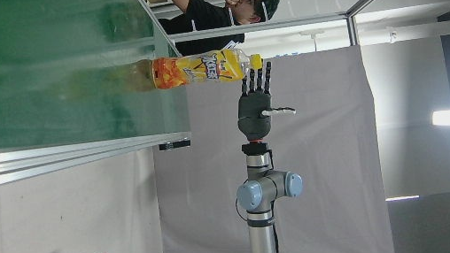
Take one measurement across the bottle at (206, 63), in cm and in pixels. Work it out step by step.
Actual span ~ 5.8 cm
Endpoints: (205, 53), (208, 79)
Span in pixels = sqrt((208 - 205)**2 + (79 - 53)**2) = 26 px
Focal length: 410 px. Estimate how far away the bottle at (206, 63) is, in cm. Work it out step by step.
Distance from the camera = focal length * actual span / span in pixels = 410 * 5.8 / 26 = 91.5 cm
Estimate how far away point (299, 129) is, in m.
1.68
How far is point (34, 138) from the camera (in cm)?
27.8
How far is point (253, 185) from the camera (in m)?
1.19
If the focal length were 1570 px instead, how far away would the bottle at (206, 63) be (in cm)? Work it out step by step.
Distance from the camera = focal length * actual span / span in pixels = 1570 * 5.8 / 26 = 350.2 cm
